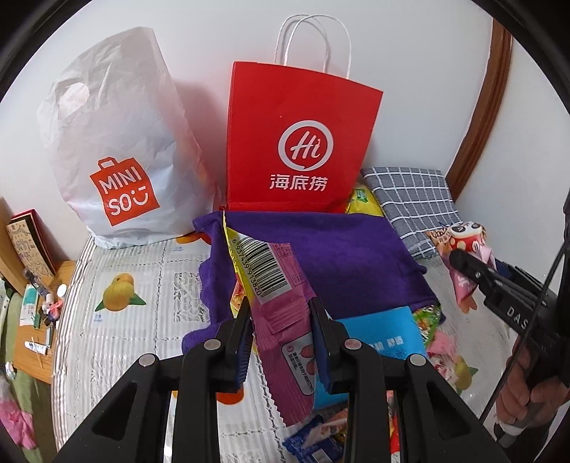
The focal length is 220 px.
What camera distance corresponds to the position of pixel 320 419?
176 mm

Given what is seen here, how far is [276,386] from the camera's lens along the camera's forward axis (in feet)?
0.271

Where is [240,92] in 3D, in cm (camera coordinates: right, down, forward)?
(-5.1, -19.3, 22.0)

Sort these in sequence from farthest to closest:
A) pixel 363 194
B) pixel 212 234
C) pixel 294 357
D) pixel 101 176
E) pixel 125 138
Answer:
pixel 363 194
pixel 212 234
pixel 101 176
pixel 125 138
pixel 294 357

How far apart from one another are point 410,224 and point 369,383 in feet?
1.417

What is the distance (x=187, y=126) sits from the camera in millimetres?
265

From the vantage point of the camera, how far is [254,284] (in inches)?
4.00

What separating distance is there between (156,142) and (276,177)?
188 millimetres

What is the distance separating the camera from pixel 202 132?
0.338 meters

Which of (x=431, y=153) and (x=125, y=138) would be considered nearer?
(x=125, y=138)

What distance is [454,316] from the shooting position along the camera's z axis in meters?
0.298

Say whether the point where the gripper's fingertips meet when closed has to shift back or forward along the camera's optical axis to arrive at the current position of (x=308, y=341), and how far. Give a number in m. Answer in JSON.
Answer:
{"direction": "back", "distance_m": 0.036}

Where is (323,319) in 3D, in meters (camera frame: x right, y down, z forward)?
(0.019, 0.031, 0.091)

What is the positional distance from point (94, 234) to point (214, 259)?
0.246 metres

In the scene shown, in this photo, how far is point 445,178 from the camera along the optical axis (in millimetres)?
559

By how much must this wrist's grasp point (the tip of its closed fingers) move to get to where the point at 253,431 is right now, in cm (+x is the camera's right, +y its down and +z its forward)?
(-2.9, 15.6, 3.6)

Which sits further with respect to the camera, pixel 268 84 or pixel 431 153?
pixel 431 153

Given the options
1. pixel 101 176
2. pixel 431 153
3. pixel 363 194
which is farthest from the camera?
pixel 431 153

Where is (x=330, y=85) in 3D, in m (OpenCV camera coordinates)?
(0.068, -0.220, 0.231)

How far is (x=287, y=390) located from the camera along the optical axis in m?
0.082

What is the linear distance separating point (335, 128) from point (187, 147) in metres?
0.213

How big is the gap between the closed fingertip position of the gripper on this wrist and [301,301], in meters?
0.033

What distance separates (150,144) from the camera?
0.668 ft

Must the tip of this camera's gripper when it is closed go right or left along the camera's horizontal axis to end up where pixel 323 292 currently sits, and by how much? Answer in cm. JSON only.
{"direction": "right", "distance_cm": 6.1}

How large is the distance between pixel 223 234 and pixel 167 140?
0.535 feet

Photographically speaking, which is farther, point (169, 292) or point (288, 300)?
point (169, 292)

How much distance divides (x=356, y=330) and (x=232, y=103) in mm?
305
